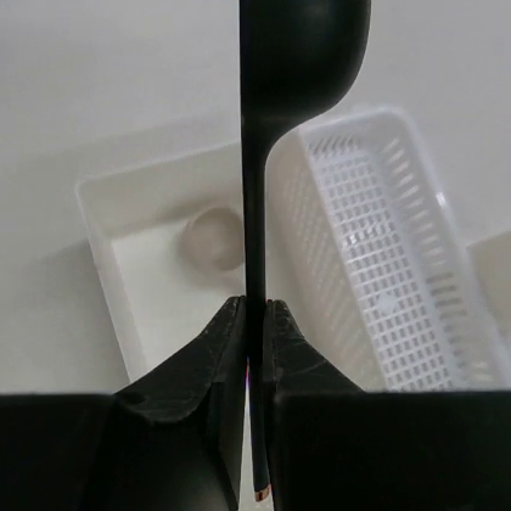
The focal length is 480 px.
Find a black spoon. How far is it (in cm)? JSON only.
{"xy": [303, 6], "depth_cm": 9.3}
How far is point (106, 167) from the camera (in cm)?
33.2
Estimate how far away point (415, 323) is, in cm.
35.4
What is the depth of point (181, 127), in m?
0.348
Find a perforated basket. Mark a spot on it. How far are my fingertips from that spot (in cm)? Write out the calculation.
Where the fingertips would meet: at (254, 309), depth ≈ 14.9 cm
Perforated basket: at (400, 318), depth ≈ 35.2 cm
Forward = object depth - fingertip depth = 35.2 - 14.9 = 20.3 cm
Right of the fingertips ≈ 10.0 cm
Down from the fingertips ≈ 2.9 cm
Distance = √(forward² + right² + down²) = √(20.3² + 10.0² + 2.9²) = 22.8 cm
